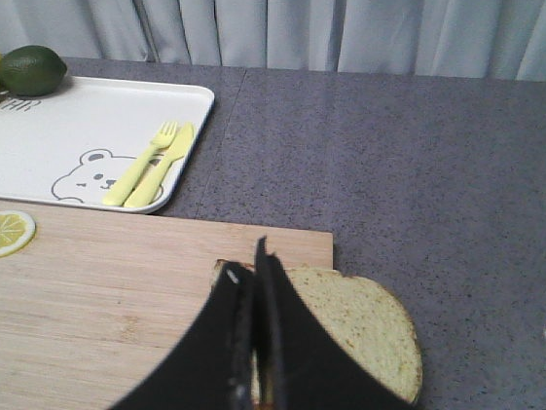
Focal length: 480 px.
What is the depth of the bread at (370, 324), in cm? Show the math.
Real span ~ 10.1 cm
Edges: (314, 267), (422, 376)
Apparent span = sqrt((422 - 314)**2 + (376 - 267)**2) = 153 px
Depth = focal length * real span / apparent span = 480 * 10.1 / 153 = 31.7 cm
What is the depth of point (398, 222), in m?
0.454
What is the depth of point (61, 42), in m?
0.779
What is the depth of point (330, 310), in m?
0.335
